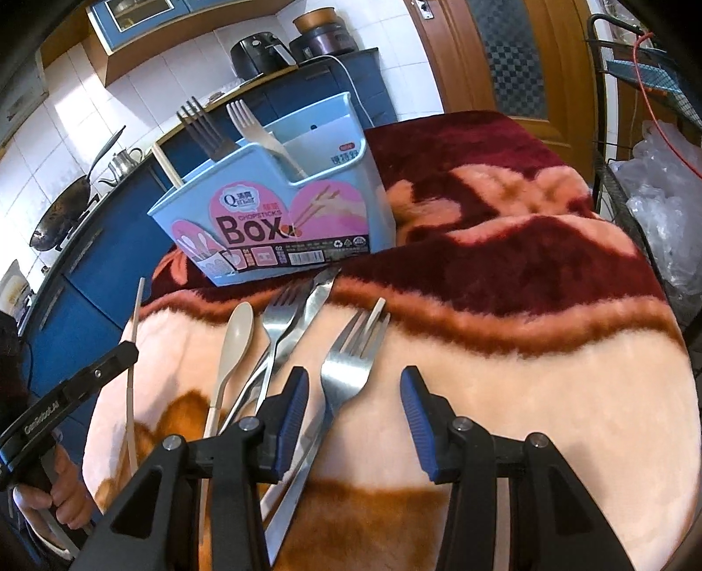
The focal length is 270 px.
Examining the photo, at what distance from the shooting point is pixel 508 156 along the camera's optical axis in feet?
0.67

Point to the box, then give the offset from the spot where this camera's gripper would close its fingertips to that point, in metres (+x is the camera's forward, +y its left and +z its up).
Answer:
(281,220), offset (0.042, 0.048, 0.094)

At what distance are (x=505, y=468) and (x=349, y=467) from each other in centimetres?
7.0

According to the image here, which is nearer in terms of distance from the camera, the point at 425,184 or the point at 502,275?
the point at 502,275

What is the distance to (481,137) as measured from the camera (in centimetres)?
24.5

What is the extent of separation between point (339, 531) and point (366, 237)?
174mm

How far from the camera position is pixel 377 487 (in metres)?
0.10

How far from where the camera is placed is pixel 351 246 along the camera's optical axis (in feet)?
0.62

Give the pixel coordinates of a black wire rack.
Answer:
[598, 89]

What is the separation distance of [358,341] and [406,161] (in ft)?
0.72

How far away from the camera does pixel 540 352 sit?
0.336 feet

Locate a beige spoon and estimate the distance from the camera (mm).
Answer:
(237, 334), 174 mm

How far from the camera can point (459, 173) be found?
0.680 feet

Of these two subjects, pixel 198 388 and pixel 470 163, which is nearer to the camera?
pixel 198 388

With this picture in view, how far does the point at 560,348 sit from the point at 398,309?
0.298ft

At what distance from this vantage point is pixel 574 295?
4.28 inches

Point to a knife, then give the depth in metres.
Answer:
[303, 316], 0.166 metres

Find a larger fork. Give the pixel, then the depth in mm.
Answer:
(347,365), 128 mm

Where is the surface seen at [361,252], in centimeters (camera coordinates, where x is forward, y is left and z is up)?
(19.2, -0.7, 3.8)

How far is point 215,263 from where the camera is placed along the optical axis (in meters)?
0.22

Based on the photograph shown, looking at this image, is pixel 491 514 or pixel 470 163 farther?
pixel 470 163

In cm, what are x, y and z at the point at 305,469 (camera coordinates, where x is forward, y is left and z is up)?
(10.8, 2.2, -7.7)
